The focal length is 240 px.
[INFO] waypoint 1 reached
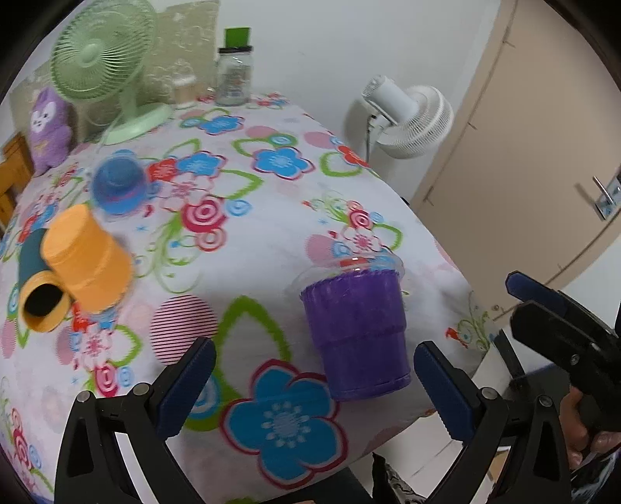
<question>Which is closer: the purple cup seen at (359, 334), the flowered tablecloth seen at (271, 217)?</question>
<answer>The purple cup</answer>
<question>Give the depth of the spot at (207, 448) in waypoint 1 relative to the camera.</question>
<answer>11.8 cm</answer>
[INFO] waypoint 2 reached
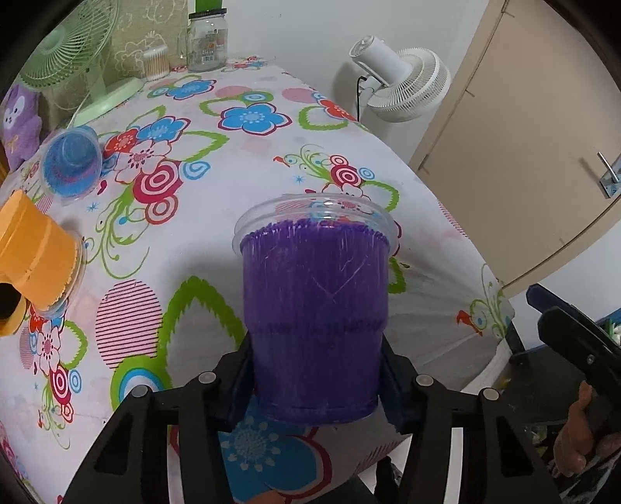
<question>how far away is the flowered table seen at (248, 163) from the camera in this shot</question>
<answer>18.7 cm</answer>
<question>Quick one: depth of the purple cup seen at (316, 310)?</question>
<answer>7.8 cm</answer>
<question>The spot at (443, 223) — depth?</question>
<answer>19.4 cm</answer>
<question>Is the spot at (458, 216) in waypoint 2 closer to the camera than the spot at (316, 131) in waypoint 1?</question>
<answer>No</answer>
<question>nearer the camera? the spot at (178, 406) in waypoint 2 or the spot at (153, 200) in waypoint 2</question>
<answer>The spot at (178, 406) in waypoint 2</answer>
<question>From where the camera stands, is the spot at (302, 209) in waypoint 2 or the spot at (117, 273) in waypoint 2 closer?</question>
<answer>The spot at (302, 209) in waypoint 2</answer>
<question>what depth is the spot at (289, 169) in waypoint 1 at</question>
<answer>28.8 cm</answer>
